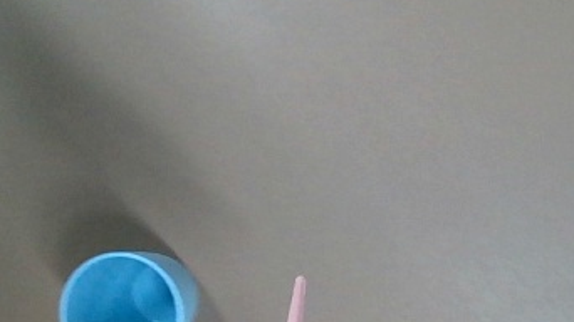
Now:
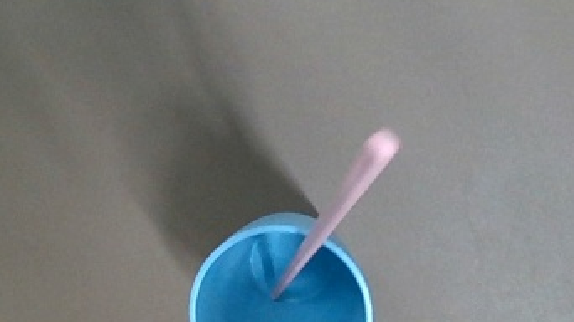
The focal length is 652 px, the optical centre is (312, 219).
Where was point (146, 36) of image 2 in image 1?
[40, 148]
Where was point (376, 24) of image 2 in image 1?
[195, 116]
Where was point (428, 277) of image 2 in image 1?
[263, 290]
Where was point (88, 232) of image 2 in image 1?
[15, 293]
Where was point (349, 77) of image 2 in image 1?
[182, 155]
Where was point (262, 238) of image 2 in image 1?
[139, 279]
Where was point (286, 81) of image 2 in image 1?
[139, 164]
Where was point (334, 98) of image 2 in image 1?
[174, 171]
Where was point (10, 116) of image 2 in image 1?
out of view
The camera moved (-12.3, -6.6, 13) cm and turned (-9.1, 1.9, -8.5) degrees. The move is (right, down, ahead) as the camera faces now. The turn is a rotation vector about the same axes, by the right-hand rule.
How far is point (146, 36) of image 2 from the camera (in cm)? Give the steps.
In image 1: (40, 148)
Lens distortion: small
With the camera's turn undone = (40, 148) rotated by (9.1, -1.9, 8.5) degrees = (26, -5)
Disparity in x = 26 − 146 = -120 px
Pixels from centre = 26 − 312 = -286 px
Depth = (focal length × move right − pixels from centre × move ahead) ÷ disparity = (652 × (-12.3) − (-286) × 13) ÷ (-120) = (-8019.6 − (-3718)) ÷ (-120) = -4301.6 ÷ (-120) = 35.8 cm
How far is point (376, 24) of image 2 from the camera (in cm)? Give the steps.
In image 1: (195, 116)
Lens distortion: small
With the camera's turn undone = (195, 116) rotated by (9.1, -1.9, 8.5) degrees = (193, -13)
Disparity in x = 193 − 376 = -183 px
Pixels from centre = 193 − 312 = -119 px
Depth = (focal length × move right − pixels from centre × move ahead) ÷ disparity = (652 × (-12.3) − (-119) × 13) ÷ (-183) = (-8019.6 − (-1547)) ÷ (-183) = -6472.6 ÷ (-183) = 35.4 cm
